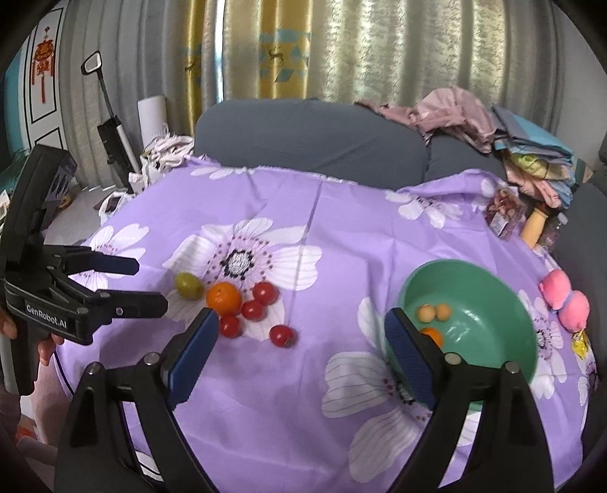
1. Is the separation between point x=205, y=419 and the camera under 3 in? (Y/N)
N.
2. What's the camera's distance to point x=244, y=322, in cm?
27.8
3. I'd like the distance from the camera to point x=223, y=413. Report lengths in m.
0.171
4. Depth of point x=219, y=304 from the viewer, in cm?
26.0
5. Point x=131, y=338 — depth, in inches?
8.5
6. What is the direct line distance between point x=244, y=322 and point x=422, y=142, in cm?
63.8
